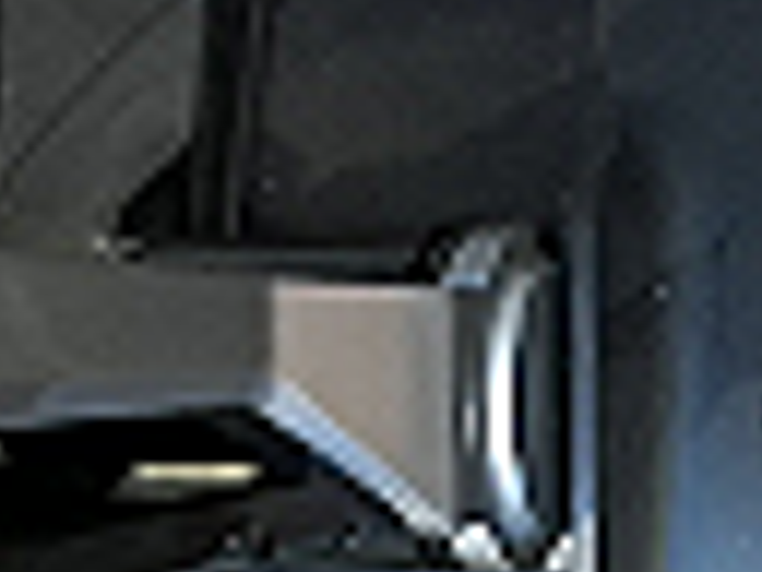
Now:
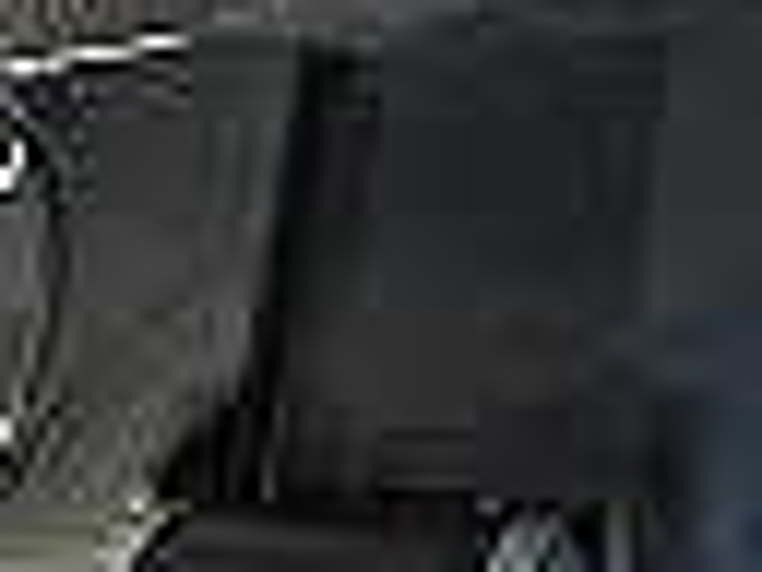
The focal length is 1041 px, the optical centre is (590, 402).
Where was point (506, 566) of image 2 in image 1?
[469, 258]
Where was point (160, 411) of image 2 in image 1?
[113, 165]
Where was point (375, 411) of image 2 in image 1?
[333, 151]
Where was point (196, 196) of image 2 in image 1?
out of view
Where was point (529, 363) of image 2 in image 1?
[488, 88]
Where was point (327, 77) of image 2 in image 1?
out of view
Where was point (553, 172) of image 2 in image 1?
out of view
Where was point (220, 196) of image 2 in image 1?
out of view
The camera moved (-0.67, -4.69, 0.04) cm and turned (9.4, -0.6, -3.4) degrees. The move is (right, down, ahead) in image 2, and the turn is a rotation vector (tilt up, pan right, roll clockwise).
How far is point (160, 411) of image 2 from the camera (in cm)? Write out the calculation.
Match in image 1: (113, 165)
Lens distortion: small
Without the rotation = (113, 165) rotated by (-9.4, 0.6, 3.4) degrees = (147, 314)
Shift in y = 314 - 411 = -97 px
Pixels from centre = 314 - 402 = -88 px
Depth = (focal length * move down - pixels from centre * move ahead) / shift = (1041 * (-4.69) - (-88) * 0.04) / (-97) = (-4882.29 - (-3.52)) / (-97) = -4878.77 / (-97) = 50.3 cm
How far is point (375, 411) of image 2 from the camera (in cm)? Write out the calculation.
Match in image 1: (333, 151)
Lens distortion: small
Without the rotation = (333, 151) rotated by (-9.4, 0.6, 3.4) degrees = (361, 313)
Shift in y = 313 - 411 = -98 px
Pixels from centre = 313 - 402 = -89 px
Depth = (focal length * move down - pixels from centre * move ahead) / shift = (1041 * (-4.69) - (-89) * 0.04) / (-98) = (-4882.29 - (-3.56)) / (-98) = -4878.73 / (-98) = 49.8 cm
